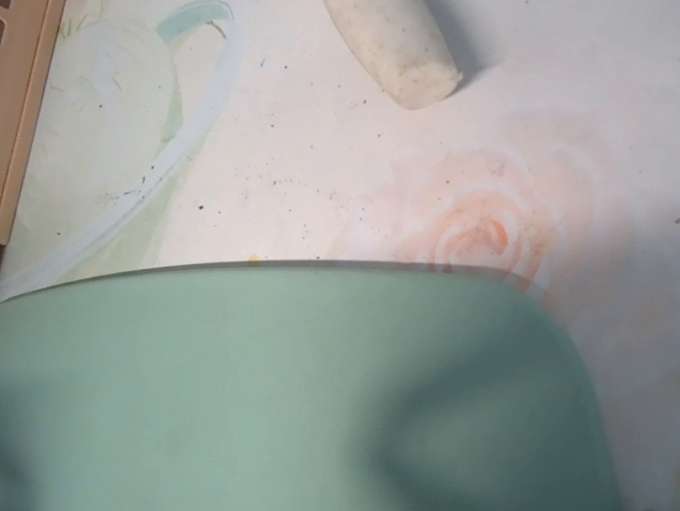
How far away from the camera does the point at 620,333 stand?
9.1cm

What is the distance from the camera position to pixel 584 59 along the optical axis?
111 mm

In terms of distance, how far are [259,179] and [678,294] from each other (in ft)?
0.479

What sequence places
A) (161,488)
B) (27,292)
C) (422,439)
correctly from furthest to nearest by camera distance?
(27,292) > (161,488) > (422,439)

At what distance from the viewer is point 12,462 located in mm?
216

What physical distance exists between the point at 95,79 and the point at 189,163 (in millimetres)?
99

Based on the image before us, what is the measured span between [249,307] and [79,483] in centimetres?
10.2

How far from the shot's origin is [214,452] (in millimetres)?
151

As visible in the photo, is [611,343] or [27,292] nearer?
[611,343]

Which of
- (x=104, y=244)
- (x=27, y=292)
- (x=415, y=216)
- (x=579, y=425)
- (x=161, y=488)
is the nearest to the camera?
(x=579, y=425)

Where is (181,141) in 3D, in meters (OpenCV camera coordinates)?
(-0.066, -0.045, 0.209)

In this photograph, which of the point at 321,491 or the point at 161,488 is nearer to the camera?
the point at 321,491

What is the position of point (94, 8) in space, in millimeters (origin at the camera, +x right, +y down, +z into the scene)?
(-130, -126, 281)

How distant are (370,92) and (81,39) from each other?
204mm

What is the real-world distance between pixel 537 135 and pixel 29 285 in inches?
10.03

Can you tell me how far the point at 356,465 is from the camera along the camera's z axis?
0.120 m

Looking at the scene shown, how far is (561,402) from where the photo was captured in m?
0.092

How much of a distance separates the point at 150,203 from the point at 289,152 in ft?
0.256

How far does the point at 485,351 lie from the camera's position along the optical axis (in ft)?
0.346

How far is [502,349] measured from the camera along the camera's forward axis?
103 millimetres

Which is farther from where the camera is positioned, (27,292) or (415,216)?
(27,292)

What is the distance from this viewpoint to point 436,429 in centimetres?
10.8

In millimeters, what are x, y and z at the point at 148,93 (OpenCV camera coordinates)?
(-86, -70, 231)
